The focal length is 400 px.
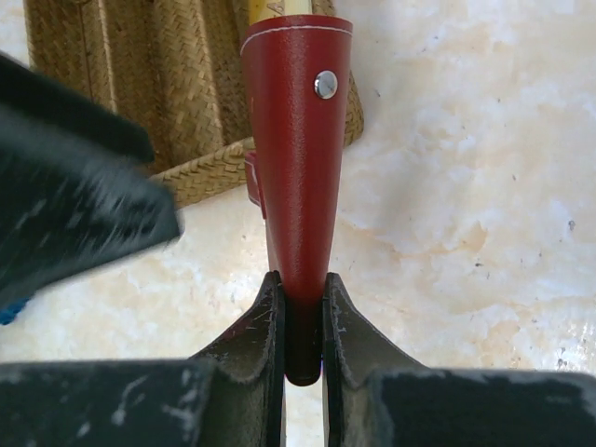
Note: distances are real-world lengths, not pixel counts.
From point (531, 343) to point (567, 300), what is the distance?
0.111 ft

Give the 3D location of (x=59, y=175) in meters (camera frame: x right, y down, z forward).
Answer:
(-0.041, -0.008, 0.071)

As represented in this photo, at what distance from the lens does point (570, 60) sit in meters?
0.250

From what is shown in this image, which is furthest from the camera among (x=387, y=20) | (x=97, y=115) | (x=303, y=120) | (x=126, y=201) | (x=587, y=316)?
(x=387, y=20)

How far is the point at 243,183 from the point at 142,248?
240mm

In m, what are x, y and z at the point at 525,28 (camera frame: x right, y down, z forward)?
(0.155, -0.133, 0.264)

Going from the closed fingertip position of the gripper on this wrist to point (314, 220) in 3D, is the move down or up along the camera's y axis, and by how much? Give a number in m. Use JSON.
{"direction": "up", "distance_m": 0.022}

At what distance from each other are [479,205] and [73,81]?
0.381 metres

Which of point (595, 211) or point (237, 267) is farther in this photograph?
point (237, 267)

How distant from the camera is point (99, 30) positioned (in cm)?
41.6

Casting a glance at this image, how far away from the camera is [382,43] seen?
30.1cm

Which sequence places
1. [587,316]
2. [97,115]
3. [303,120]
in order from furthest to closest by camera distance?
[587,316] → [97,115] → [303,120]

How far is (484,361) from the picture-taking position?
0.808 ft

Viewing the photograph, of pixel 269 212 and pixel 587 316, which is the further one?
pixel 587 316

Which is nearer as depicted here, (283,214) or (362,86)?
(283,214)

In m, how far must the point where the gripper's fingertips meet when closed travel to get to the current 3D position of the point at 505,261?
0.163

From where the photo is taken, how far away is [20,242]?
0.072 meters

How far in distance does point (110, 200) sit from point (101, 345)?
0.341 m

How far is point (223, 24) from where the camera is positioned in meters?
0.325

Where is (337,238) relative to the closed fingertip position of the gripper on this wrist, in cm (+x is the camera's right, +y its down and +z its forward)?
(2.5, -1.0, 14.5)

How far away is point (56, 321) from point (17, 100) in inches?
12.79

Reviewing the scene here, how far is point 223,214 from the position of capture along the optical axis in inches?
13.16

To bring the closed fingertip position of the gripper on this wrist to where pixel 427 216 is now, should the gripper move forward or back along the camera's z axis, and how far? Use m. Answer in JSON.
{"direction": "forward", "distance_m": 0.123}

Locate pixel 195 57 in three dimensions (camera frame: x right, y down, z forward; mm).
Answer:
(-92, -149, 365)

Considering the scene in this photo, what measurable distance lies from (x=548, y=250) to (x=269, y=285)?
7.97 inches

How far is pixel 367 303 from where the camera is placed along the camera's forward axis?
0.917 ft

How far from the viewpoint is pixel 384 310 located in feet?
0.900
